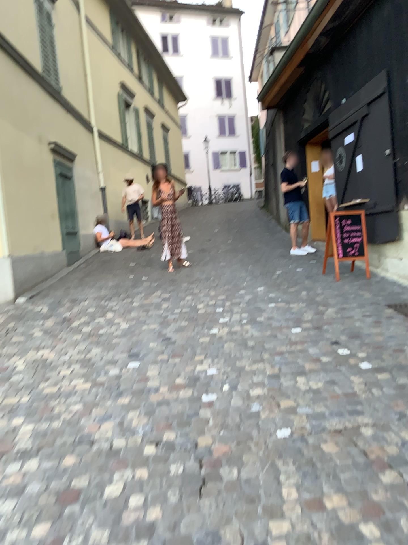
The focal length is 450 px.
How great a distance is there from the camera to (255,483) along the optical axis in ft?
7.06

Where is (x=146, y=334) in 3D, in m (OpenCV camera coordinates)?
(-0.56, 0.67, 4.47)

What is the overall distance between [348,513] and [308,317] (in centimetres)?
284

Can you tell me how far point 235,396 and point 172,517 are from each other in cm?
118

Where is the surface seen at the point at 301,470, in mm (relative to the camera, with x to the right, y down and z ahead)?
(485, 1002, 2221)

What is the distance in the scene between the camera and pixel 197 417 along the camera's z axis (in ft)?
9.22

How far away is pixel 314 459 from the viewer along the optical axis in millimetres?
2295

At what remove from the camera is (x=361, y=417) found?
8.75 feet

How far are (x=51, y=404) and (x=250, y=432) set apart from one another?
1421mm

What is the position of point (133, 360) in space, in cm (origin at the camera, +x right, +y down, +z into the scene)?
(-59, 79, 382)

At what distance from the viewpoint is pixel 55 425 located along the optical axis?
2.82m

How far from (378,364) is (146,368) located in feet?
5.88

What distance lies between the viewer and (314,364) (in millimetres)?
3498

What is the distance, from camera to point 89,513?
6.64 ft

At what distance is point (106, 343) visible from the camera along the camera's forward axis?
4.29 meters

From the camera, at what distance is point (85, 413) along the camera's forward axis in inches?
117

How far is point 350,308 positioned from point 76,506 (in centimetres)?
357
